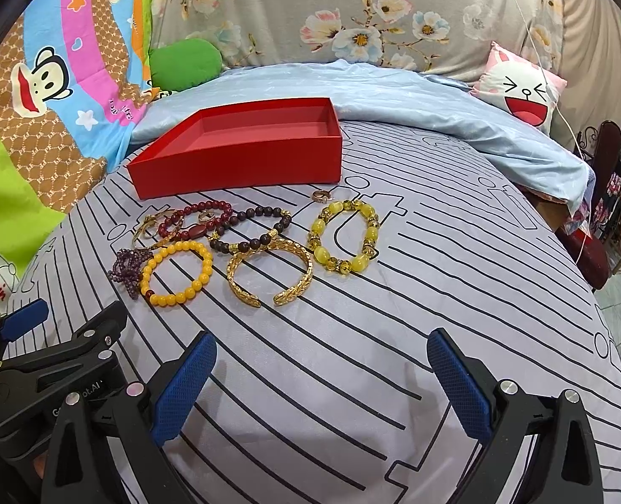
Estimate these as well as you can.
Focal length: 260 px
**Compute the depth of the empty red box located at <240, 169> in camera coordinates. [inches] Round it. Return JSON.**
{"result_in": 10}

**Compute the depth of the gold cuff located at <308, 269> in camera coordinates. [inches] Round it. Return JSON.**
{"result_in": 7}

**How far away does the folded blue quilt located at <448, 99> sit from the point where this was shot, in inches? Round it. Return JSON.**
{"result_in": 23}

